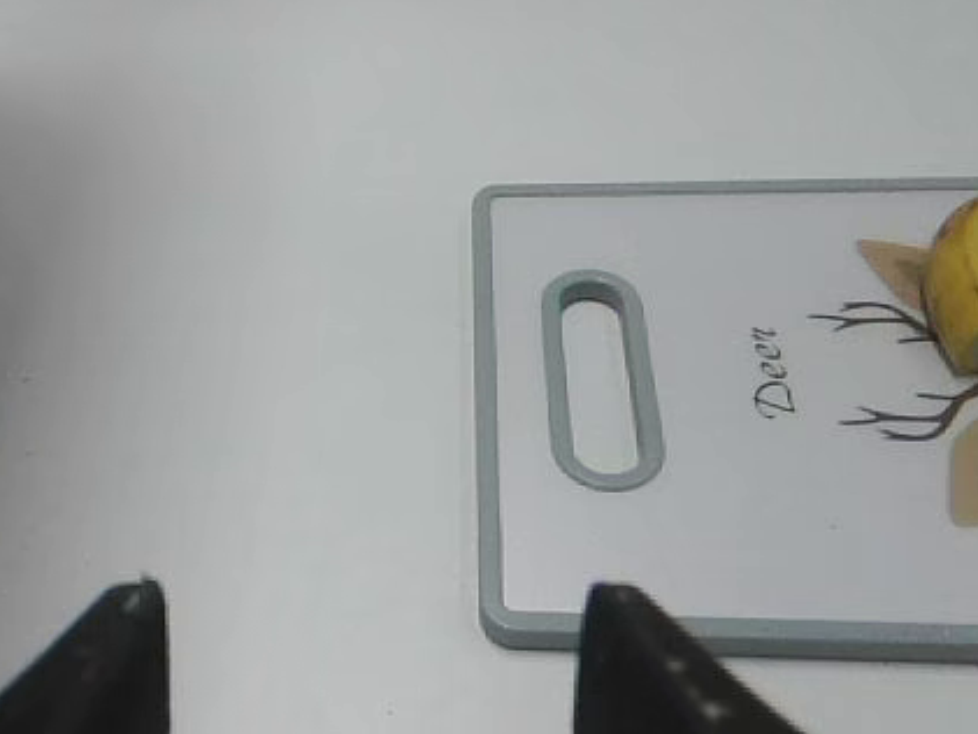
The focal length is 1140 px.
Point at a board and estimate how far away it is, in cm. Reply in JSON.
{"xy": [788, 507], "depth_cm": 40.1}
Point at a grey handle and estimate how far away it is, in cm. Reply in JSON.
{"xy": [577, 286], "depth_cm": 47.9}
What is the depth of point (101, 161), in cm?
56.9
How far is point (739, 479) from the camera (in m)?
0.41
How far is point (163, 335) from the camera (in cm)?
48.6
